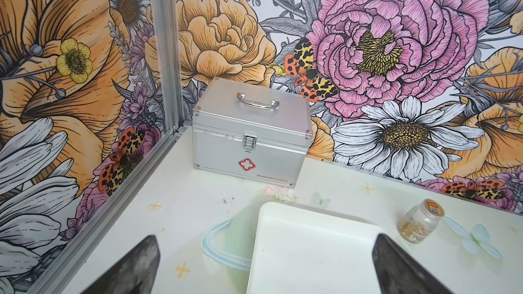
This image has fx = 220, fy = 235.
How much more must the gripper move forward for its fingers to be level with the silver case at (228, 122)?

~34.1cm.

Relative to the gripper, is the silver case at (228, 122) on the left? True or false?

True.

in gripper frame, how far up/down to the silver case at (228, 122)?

Down: 11.0cm.

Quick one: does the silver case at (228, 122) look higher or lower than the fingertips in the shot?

Higher.

